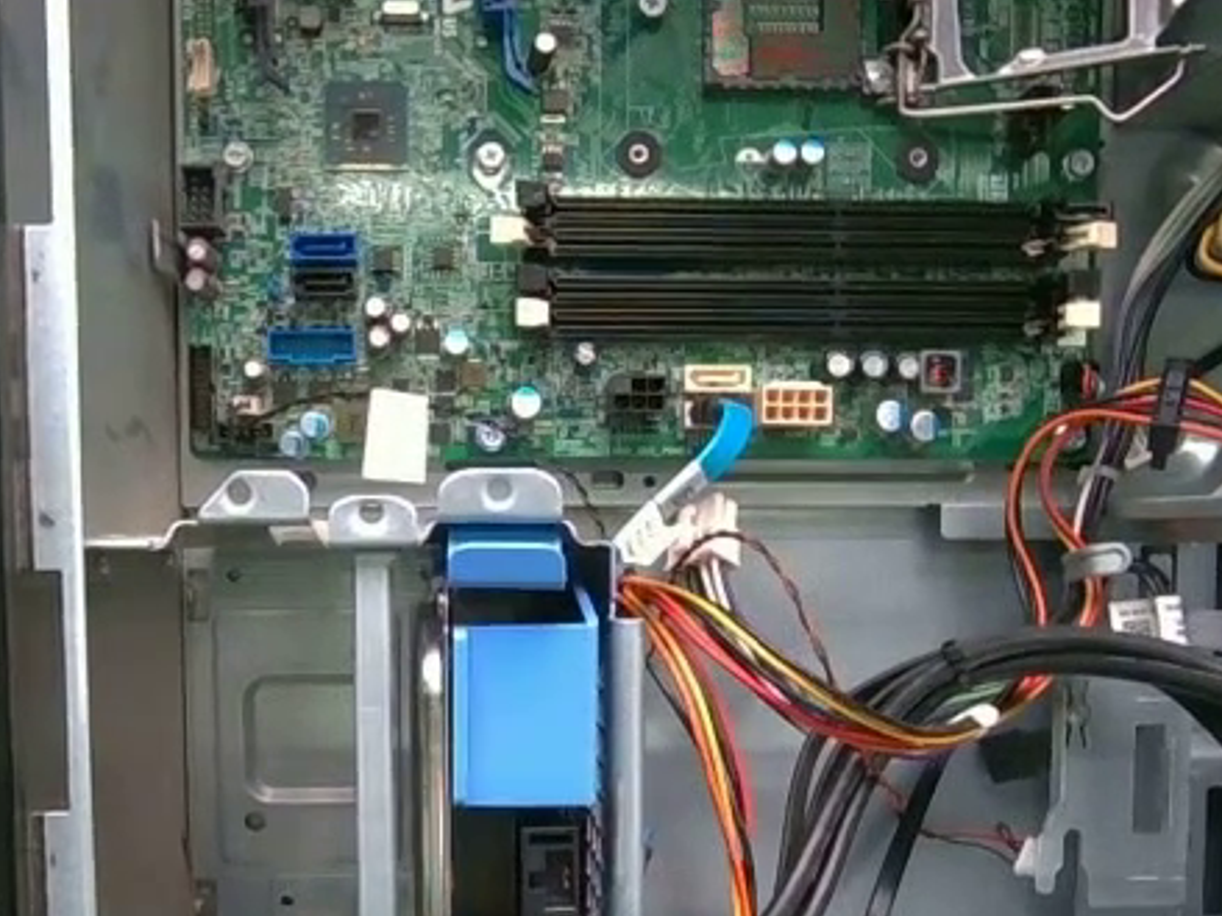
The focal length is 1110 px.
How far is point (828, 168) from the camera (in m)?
0.291
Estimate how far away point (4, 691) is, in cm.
13.8
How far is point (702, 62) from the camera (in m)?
0.289
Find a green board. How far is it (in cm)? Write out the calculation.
Pixel: (263, 135)
Endpoints: (215, 193), (1092, 193)
Apparent span = 1092 - 215 = 877 px
Physical span ≈ 23.3 cm
Distance from the camera = focal length · physical span / apparent span = 1110 · 23.3 / 877 = 29.5 cm
